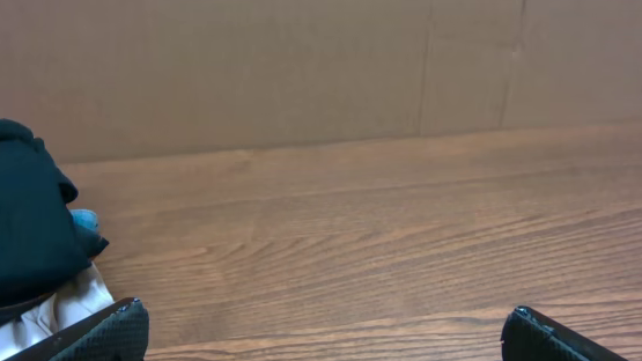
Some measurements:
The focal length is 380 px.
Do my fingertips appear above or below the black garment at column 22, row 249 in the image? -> Below.
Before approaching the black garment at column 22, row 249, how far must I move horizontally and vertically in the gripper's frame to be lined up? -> Left by 0.188 m, down by 0.062 m.
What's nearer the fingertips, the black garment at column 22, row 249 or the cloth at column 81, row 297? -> The black garment.
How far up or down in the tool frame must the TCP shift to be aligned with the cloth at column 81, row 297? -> Down by 0.132 m.
